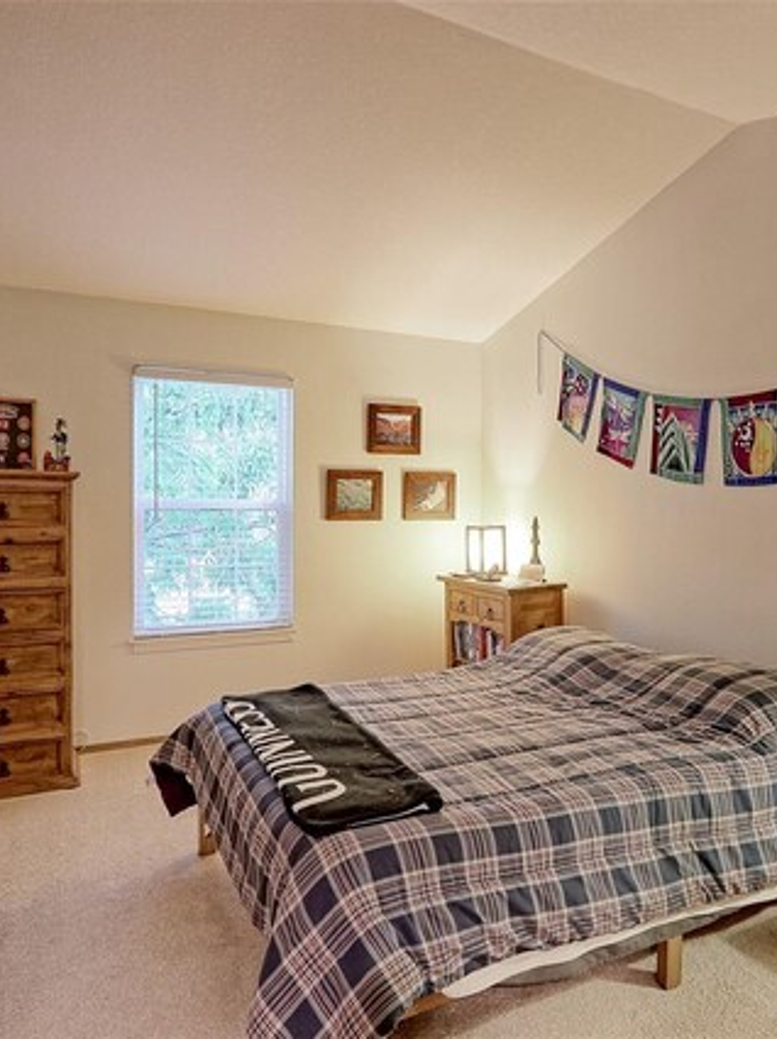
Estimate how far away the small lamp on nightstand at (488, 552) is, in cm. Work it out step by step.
Endpoints: (486, 524), (486, 579)
Actual size: about 31.6 cm
Apparent size = 579 - 524 = 55 px
Focal length: about 750 px
Depth = focal length * actual size / apparent size = 750 * 31.6 / 55 = 430.9 cm
